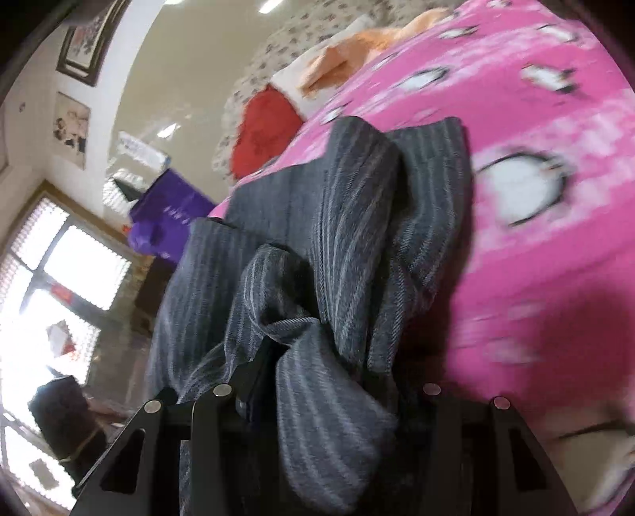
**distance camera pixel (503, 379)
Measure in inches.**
Roughly 2.7in from the viewpoint.

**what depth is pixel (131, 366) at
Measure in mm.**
Depth: 1862mm.

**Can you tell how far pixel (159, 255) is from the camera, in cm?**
Approximately 70.0cm.

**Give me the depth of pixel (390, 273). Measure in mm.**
Approximately 96mm.

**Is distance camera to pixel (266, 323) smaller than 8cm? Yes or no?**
No

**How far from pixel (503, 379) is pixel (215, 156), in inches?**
Looks like 49.4in.

